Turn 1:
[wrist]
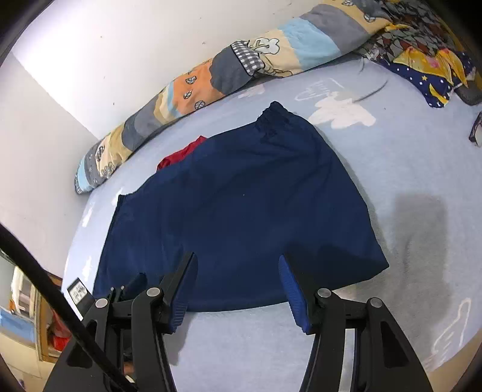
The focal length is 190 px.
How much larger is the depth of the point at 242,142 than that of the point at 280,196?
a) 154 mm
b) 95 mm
b) 95 mm
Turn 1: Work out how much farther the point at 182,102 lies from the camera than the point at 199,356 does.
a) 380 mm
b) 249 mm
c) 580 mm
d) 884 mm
a) 380 mm
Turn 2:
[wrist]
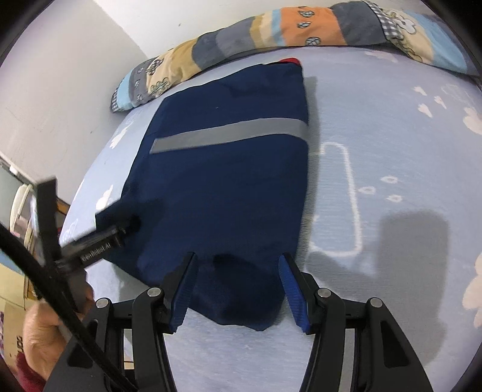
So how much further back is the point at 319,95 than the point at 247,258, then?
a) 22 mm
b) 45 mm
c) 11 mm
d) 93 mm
d) 93 mm
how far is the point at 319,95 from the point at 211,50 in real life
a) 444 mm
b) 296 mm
a) 444 mm
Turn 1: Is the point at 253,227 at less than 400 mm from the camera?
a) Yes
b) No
a) Yes
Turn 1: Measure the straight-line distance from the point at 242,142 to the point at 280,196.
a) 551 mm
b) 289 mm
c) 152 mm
c) 152 mm
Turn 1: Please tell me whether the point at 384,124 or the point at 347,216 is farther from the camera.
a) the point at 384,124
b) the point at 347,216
a) the point at 384,124
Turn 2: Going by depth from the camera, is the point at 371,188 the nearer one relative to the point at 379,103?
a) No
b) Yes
b) Yes
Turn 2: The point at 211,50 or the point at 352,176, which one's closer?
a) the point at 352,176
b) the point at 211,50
a) the point at 352,176
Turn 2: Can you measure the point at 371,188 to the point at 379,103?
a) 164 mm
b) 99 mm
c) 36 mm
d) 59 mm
a) 164 mm
